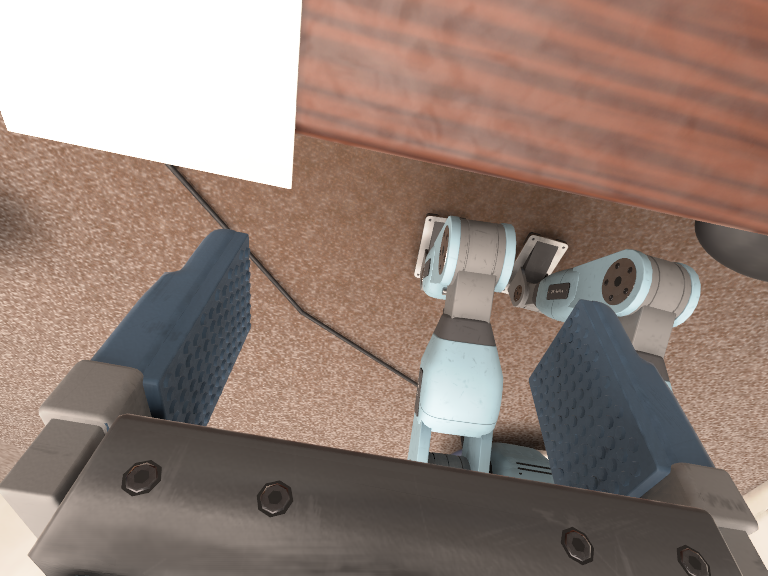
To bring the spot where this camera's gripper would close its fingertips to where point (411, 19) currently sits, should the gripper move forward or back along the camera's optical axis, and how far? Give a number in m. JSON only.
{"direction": "forward", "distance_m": 0.205}

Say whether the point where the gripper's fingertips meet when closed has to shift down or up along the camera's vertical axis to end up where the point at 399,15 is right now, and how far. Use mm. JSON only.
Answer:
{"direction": "up", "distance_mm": 224}

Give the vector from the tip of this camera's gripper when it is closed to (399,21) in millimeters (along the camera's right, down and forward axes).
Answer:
(6, -221, 207)

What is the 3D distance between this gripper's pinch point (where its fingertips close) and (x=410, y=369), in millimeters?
1580

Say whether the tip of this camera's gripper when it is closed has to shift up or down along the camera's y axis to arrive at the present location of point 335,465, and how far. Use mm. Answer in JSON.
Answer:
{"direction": "down", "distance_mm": 18}

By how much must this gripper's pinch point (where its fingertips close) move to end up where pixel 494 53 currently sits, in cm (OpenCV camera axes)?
(8.4, -20.0, 21.6)

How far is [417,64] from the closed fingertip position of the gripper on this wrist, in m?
0.30

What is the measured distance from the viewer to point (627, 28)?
1.083 feet

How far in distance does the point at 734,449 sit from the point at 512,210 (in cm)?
162.1

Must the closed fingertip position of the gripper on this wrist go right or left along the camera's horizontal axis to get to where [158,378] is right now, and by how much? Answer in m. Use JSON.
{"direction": "left", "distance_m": 0.047}

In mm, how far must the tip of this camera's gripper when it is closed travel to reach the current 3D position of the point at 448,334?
618

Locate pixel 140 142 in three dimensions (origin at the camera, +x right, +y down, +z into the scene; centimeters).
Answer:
(-23.7, -14.2, 41.2)

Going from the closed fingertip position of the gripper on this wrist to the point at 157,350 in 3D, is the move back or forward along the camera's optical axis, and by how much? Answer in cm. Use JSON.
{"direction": "back", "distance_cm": 5.0}

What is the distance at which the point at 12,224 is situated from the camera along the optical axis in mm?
1373

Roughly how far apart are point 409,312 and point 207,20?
120.8 cm

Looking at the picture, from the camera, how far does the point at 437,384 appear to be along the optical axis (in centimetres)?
70.8

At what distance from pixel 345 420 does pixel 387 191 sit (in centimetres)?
114.6

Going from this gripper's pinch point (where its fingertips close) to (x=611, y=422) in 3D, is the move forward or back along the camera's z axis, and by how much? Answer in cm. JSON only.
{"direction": "back", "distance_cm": 3.4}

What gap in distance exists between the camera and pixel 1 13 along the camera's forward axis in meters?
0.35

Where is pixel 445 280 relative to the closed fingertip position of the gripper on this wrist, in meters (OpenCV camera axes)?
(0.105, -0.022, 0.633)
